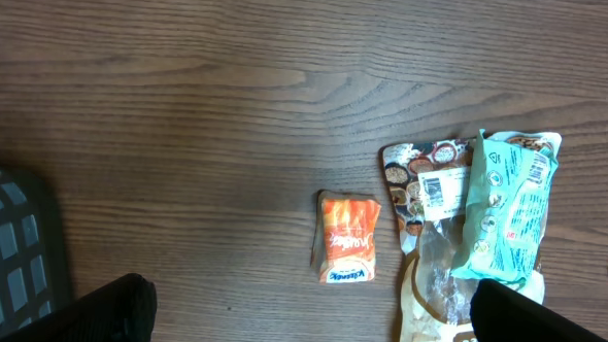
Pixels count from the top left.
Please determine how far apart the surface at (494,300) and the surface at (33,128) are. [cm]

35

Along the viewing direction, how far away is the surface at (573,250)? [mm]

319

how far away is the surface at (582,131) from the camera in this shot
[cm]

30

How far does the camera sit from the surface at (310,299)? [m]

0.31

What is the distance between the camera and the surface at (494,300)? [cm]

8

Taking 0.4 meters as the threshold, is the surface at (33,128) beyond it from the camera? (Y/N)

N

